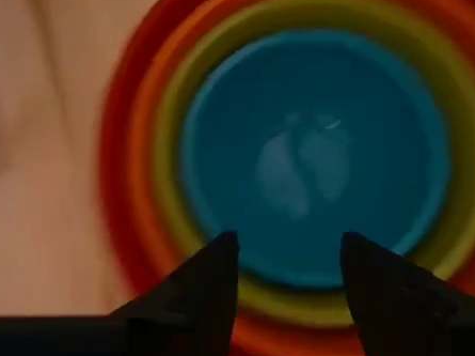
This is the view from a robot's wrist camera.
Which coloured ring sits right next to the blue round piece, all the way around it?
The yellow ring
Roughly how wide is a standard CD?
About 12 centimetres
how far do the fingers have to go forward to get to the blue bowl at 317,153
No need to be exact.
10 cm.
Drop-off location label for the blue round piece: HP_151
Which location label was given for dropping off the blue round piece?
The blue round piece should go to HP_151.
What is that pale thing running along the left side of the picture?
A light, wood-like surface
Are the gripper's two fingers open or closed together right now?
The gripper's fingers are open, with a gap between them.
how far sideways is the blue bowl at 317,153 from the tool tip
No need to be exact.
Right: 2 cm.
